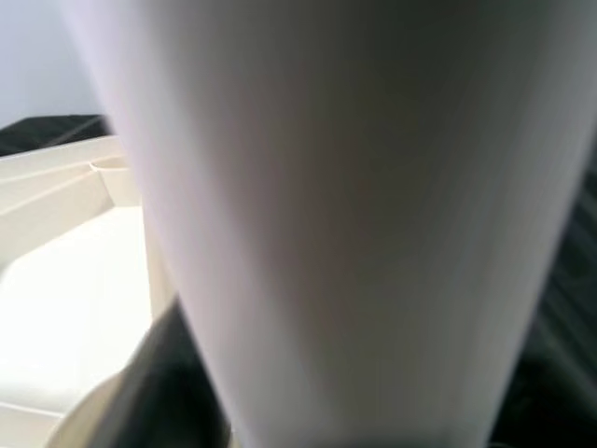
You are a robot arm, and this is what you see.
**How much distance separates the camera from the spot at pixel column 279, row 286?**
It's about 5.4 centimetres away.

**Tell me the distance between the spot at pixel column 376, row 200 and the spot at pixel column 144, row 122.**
Best guess: 5.4 centimetres.

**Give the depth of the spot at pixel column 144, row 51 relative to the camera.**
The spot at pixel column 144, row 51 sits about 6.8 centimetres away.

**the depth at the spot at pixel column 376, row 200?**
I'd estimate 5.2 centimetres.

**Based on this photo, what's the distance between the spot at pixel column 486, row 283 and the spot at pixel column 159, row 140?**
~6.6 centimetres

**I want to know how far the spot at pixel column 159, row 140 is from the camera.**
Approximately 7.4 centimetres.

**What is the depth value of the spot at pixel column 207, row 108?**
It's about 6.0 centimetres away.

